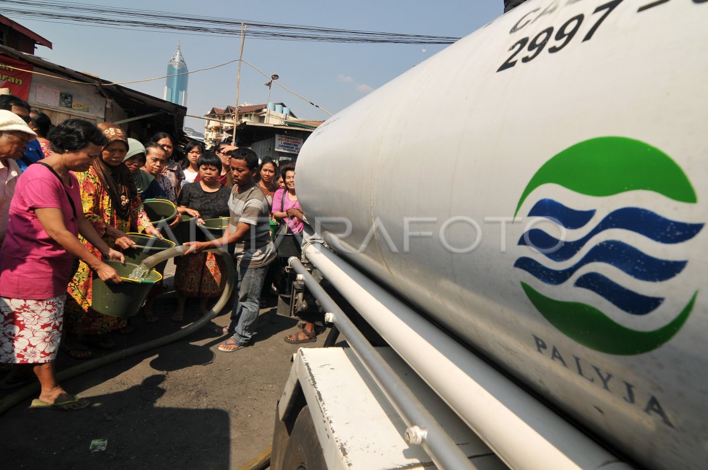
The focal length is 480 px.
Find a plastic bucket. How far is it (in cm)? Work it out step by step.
Location: (121, 291)
Edges: (91, 306), (159, 273)
Apparent span = sqrt((159 - 91)^2 + (306 - 273)^2) = 76 px
Actual span ≈ 37.0 cm
Depth = focal length * actual span / apparent span = 480 * 37.0 / 76 = 233.7 cm
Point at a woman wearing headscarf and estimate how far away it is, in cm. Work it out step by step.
Location: (112, 229)
Edges: (82, 358), (121, 129)
Apparent span = sqrt((121 - 82)^2 + (358 - 129)^2) = 232 px
Actual span ≈ 134.7 cm
Depth = focal length * actual span / apparent span = 480 * 134.7 / 232 = 278.7 cm
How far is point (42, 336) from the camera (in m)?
2.241
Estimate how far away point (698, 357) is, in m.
0.810
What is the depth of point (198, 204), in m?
3.536
